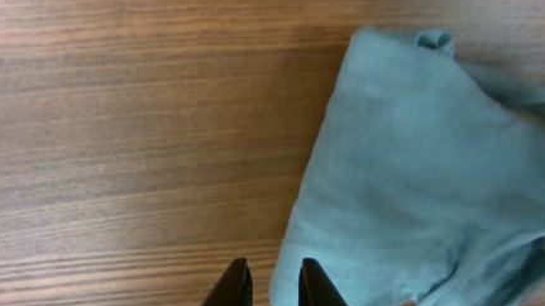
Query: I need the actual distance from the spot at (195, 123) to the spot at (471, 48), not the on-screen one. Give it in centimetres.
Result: 17.0
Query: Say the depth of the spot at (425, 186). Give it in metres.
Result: 0.228
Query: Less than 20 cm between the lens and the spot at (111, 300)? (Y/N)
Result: N
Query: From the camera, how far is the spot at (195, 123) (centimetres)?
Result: 23.1
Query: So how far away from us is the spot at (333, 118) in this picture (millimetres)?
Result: 207
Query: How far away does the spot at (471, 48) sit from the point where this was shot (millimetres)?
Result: 242
